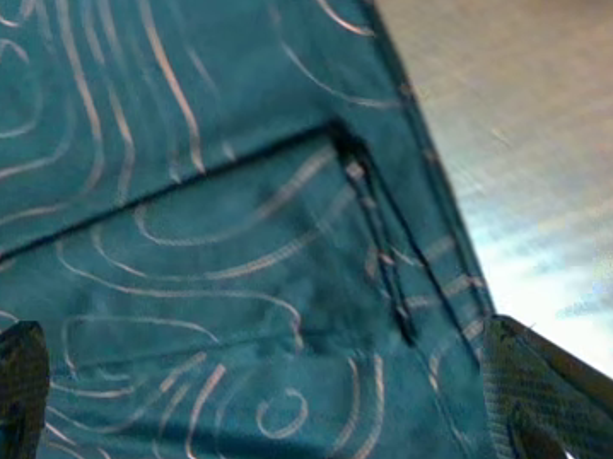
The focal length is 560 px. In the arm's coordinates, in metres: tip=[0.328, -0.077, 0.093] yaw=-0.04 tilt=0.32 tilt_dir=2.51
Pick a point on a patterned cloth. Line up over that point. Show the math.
Patterned cloth: pixel (96, 164)
Going straight down, the gripper lands at: (340, 189)
Gap right in the picture ≈ -0.096 m
Gap up in the picture ≈ 0.001 m
Picture right, in the arm's axes = (cos(yaw), sin(yaw)) = (cos(-0.04), sin(-0.04)) = (0.999, -0.040)
Picture up, in the arm's axes = (-sin(yaw), cos(yaw)) = (0.040, 0.999)
Move = gap right × picture right + gap up × picture up = -0.096 × (0.999, -0.040) + 0.001 × (0.040, 0.999) = (-0.096, 0.005) m
Target = tip + move = (0.328, -0.077) + (-0.096, 0.005) = (0.232, -0.072) m
Length of the move = √((-0.096)² + 0.005²) = 0.096 m
Already lined up (within 0.02 m)? 0.096 ≥ 0.02, so no
